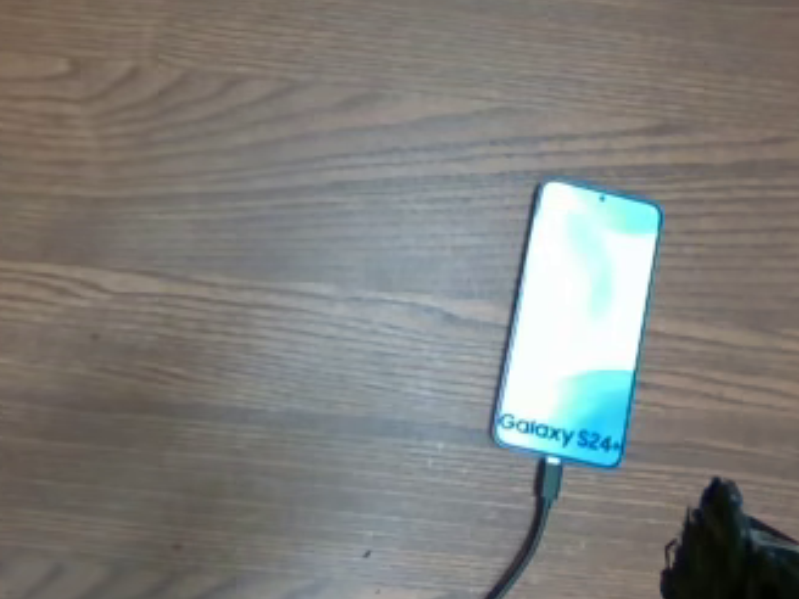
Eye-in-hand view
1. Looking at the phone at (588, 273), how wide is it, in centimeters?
Maybe 7.5 cm.
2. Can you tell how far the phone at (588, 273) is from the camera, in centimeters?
The depth is 45.7 cm.
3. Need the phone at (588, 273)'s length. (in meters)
Approximately 0.156 m.
